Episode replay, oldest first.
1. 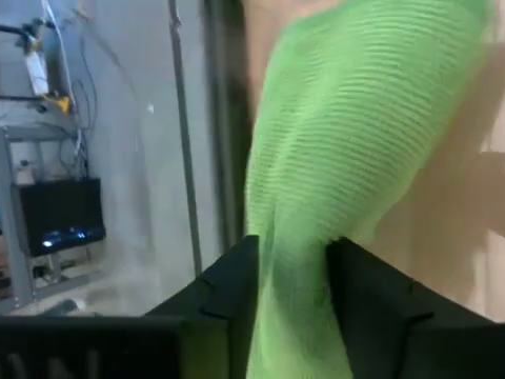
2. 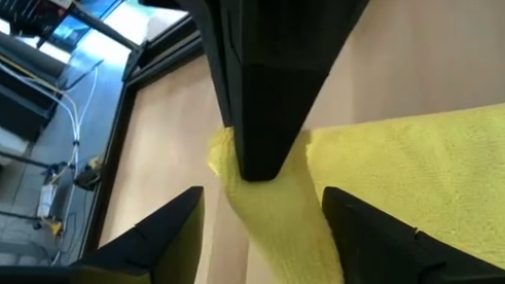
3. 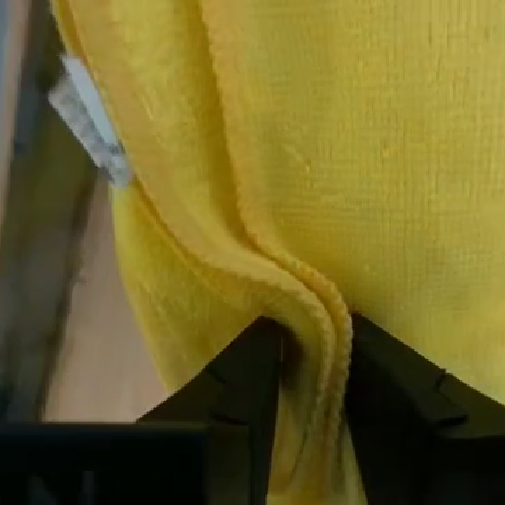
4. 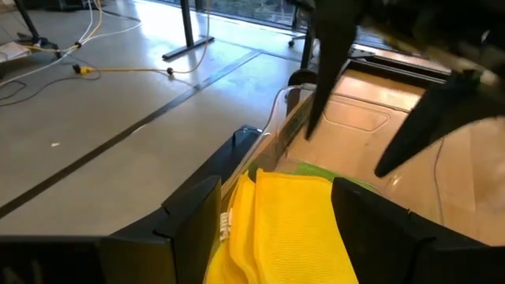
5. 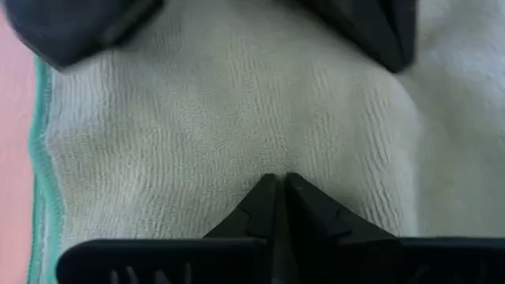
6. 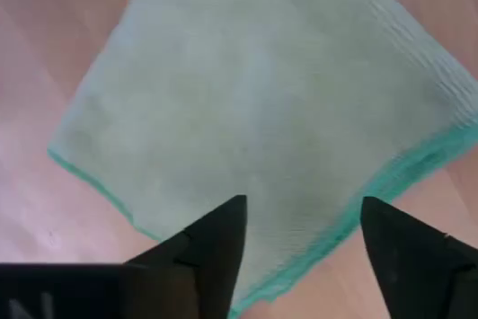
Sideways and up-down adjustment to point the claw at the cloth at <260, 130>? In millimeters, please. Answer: Needs 22 mm to the left and 12 mm up to point at the cloth at <260, 130>.
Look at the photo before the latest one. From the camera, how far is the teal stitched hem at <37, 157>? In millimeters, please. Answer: About 113 mm from the camera.
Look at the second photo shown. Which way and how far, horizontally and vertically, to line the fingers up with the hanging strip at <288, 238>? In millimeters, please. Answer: The move is 7 mm to the right and 7 mm down.
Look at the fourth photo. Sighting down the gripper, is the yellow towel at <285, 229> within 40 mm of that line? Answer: No
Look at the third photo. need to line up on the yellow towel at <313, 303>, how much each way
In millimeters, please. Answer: Approximately 2 mm to the left and 17 mm up.
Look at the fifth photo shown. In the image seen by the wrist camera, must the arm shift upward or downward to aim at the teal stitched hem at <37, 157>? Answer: It has to go up to point at the teal stitched hem at <37, 157>.
